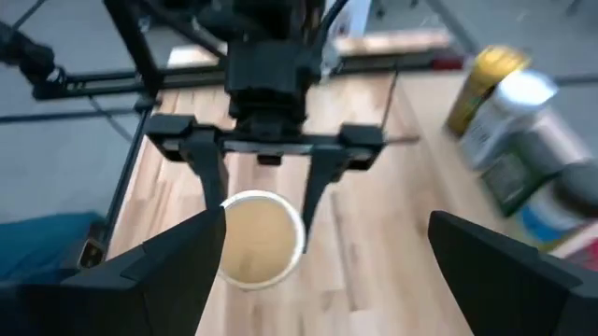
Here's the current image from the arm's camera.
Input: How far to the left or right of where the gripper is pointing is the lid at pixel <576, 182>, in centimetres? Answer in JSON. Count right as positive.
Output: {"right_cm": 20.0}
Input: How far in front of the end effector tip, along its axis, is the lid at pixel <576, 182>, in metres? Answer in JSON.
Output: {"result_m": 0.115}
